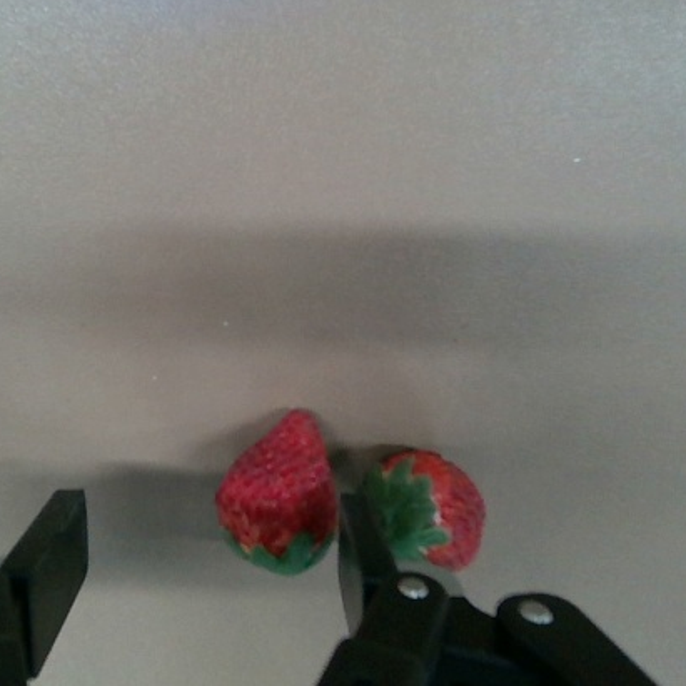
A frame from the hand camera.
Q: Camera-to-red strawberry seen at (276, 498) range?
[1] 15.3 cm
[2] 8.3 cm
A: 1
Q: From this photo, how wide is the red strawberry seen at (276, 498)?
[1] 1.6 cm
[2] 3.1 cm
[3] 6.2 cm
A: 2
